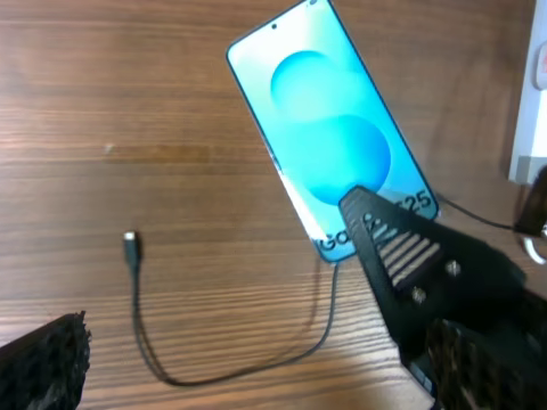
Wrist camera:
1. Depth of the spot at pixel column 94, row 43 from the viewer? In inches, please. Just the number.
11.5
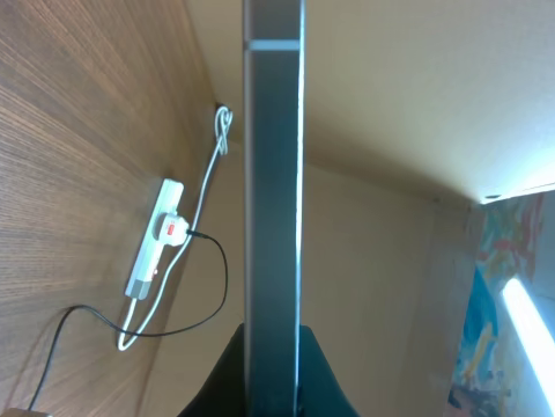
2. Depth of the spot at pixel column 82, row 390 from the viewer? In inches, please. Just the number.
21.0
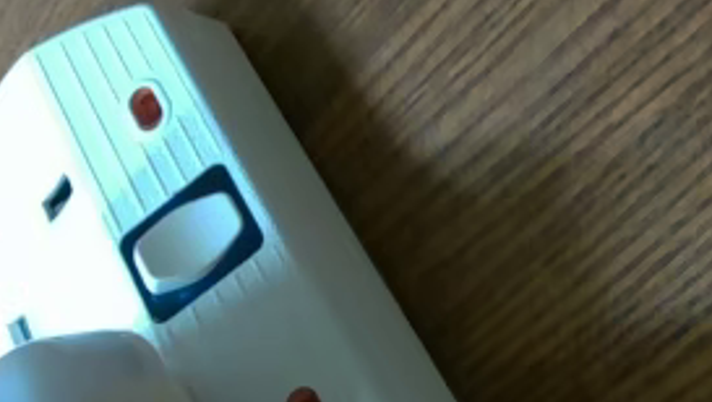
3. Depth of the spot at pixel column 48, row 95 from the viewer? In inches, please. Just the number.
5.5
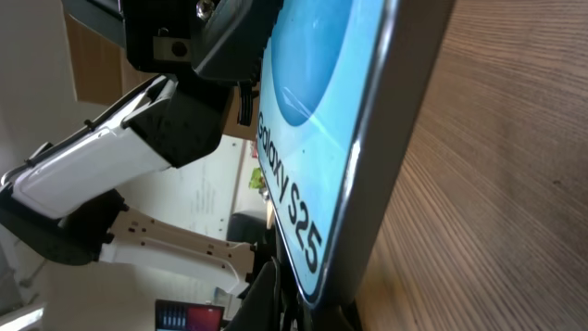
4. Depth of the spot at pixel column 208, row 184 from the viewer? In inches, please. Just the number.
104.5
